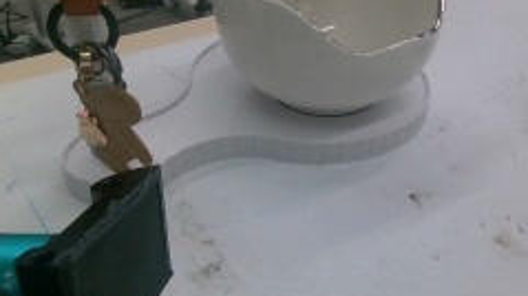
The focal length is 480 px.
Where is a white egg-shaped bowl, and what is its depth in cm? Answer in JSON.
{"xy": [328, 9], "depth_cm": 33.7}
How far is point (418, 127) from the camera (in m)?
0.321
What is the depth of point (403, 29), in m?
0.306
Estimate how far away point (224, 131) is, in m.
0.284
